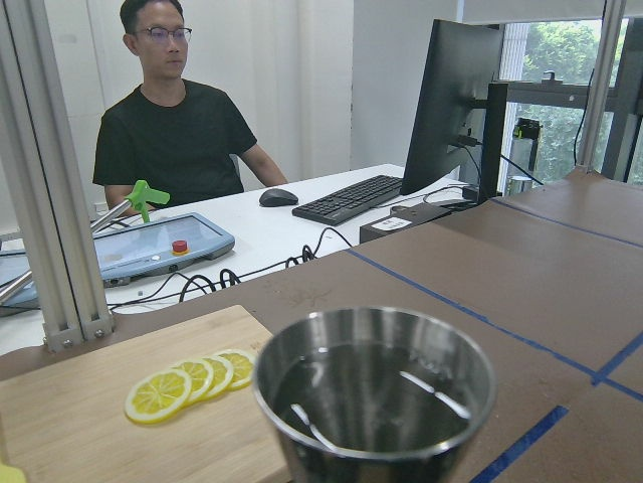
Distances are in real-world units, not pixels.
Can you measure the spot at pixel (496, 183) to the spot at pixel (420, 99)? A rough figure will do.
0.34 m
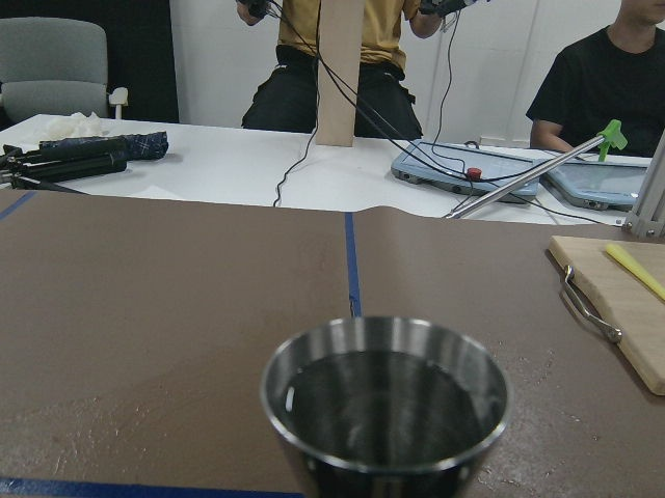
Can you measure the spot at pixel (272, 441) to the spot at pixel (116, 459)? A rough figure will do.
0.10 m
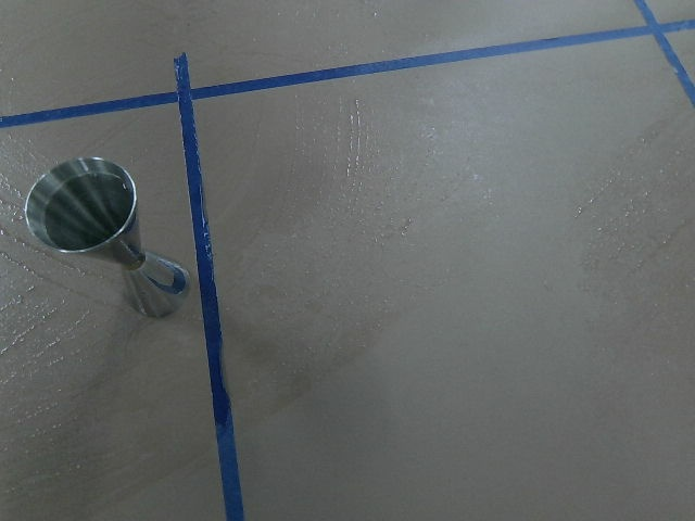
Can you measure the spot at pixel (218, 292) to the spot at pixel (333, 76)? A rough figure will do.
0.20 m
